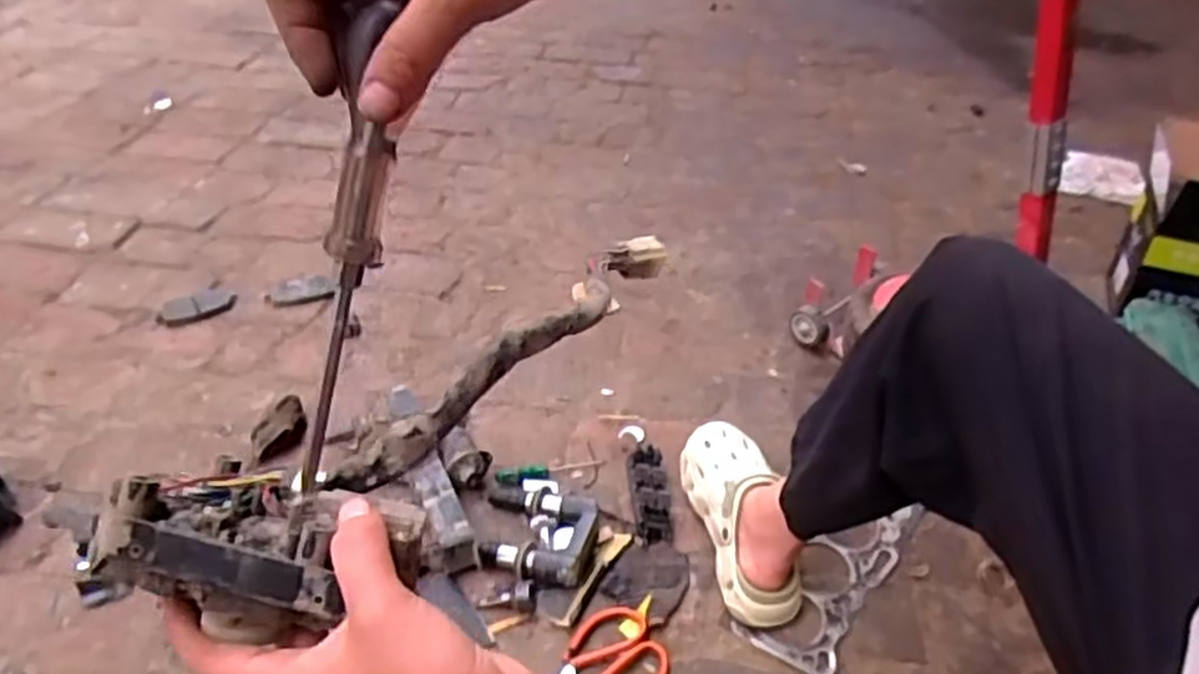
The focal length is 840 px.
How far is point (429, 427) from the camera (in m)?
0.449
